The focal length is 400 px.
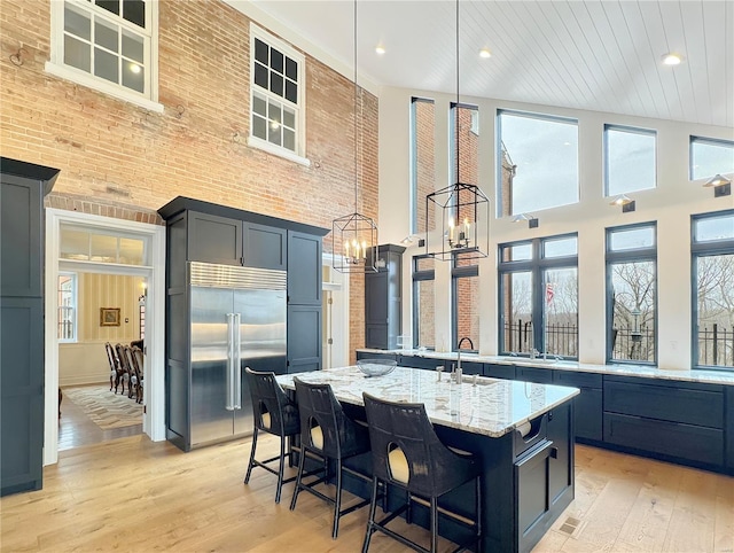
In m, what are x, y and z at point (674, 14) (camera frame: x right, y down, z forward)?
(2.19, -1.86, 2.88)

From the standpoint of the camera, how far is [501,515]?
231cm

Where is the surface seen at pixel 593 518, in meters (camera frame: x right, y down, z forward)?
(1.62, 1.73, 2.89)

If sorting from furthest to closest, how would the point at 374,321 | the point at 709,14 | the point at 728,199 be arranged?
the point at 374,321, the point at 728,199, the point at 709,14

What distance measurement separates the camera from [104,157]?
4242 mm

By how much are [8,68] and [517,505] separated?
5.35 meters

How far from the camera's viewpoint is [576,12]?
3.40 metres

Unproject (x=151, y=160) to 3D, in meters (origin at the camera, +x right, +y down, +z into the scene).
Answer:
(-2.45, -1.32, 4.61)

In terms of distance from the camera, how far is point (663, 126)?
4.52m

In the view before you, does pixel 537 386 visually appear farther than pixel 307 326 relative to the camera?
No

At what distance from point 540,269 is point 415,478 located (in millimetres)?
4140

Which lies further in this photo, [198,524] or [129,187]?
[129,187]

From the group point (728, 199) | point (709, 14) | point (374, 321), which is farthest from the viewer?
point (374, 321)

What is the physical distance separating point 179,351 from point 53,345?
1.13m

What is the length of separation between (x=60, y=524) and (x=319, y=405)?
199 centimetres

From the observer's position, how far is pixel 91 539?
264 centimetres

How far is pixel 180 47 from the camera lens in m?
4.88

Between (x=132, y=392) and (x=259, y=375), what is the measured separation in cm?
495

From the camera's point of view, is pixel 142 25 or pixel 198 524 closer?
pixel 198 524

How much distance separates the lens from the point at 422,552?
230 centimetres

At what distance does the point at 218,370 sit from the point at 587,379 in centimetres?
414

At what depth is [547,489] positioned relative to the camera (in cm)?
268

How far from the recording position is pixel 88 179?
4125 mm
